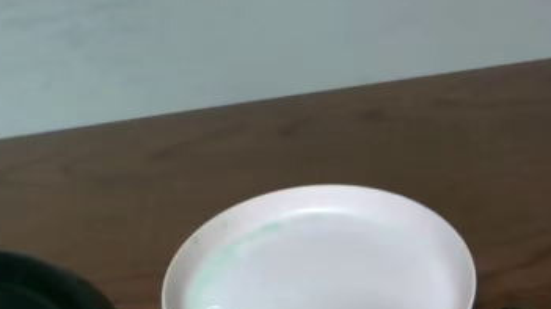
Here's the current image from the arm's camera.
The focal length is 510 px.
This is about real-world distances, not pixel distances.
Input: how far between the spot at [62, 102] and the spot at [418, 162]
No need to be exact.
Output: roughly 0.41 meters
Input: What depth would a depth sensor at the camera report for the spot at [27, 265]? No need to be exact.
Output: Looks like 0.36 meters.
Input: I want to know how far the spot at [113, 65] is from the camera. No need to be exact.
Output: I'd estimate 0.57 meters.
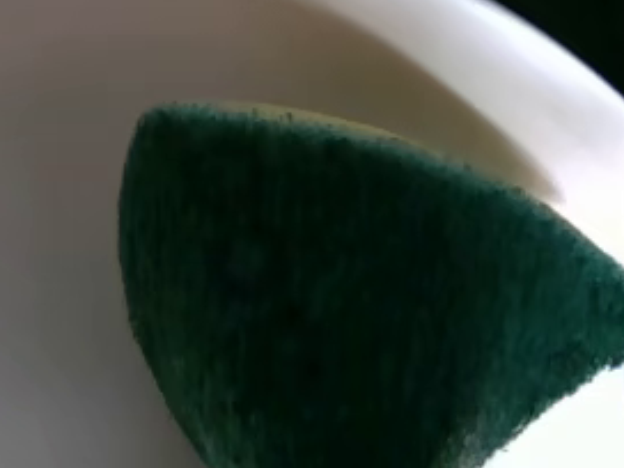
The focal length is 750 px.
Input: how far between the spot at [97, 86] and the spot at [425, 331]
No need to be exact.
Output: roughly 0.06 meters
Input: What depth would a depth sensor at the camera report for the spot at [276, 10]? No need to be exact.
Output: Looks like 0.10 meters.
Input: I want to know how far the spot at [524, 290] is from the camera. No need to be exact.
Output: I'd estimate 0.08 meters.
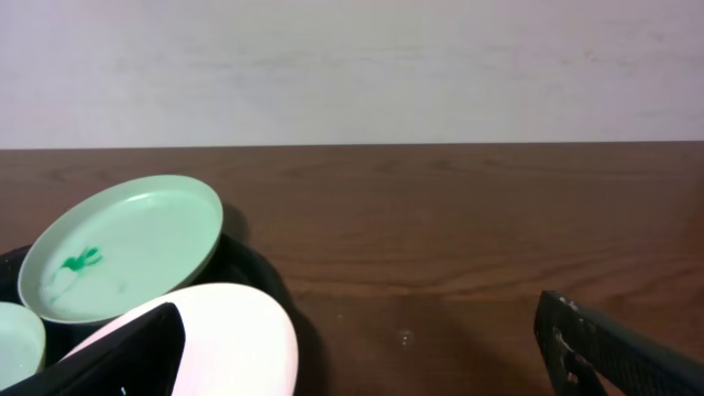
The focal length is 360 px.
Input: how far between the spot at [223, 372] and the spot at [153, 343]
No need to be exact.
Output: roughly 0.19 meters
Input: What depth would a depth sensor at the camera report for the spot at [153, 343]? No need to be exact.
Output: Looks like 0.08 meters.
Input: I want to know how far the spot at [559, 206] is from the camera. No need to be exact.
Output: I'd estimate 0.43 meters.
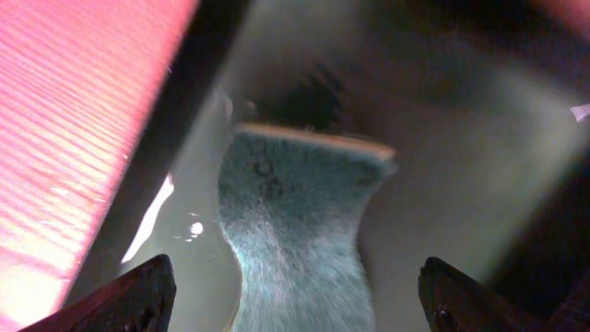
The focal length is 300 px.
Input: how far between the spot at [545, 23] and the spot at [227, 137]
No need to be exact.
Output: roughly 0.16 meters
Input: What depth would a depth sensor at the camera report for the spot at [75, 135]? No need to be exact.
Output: Looks like 0.15 meters.
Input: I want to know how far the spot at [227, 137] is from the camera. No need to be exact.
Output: I'd estimate 0.15 meters.
